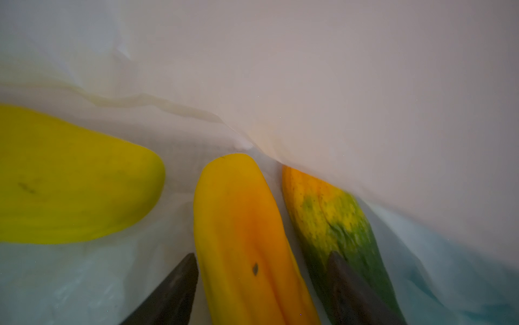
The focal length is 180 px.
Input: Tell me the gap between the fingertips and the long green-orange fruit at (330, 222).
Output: 2.0 inches
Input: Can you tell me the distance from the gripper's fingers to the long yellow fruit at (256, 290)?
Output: 0.5 inches
